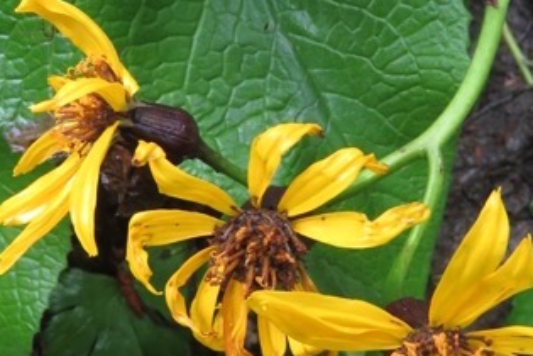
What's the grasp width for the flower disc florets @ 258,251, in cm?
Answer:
2.0 centimeters
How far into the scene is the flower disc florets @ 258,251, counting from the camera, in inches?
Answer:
14.9 inches
